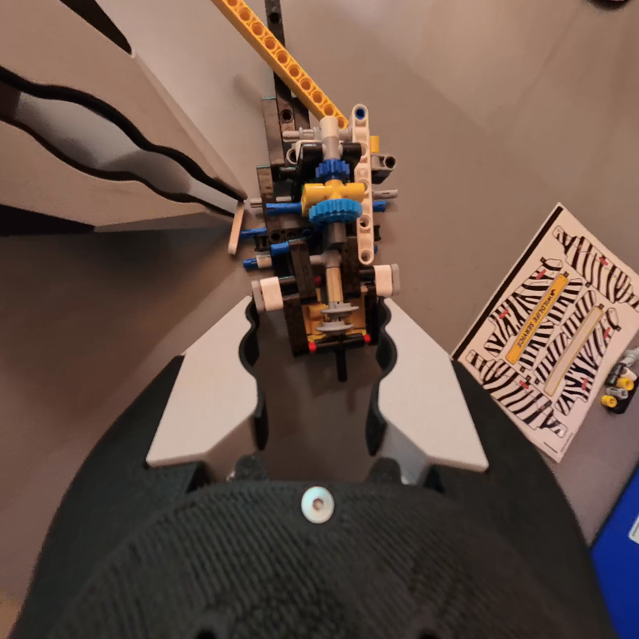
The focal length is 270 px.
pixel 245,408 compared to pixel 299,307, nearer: pixel 245,408
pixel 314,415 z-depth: 0.159 metres
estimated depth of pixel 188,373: 0.083 metres
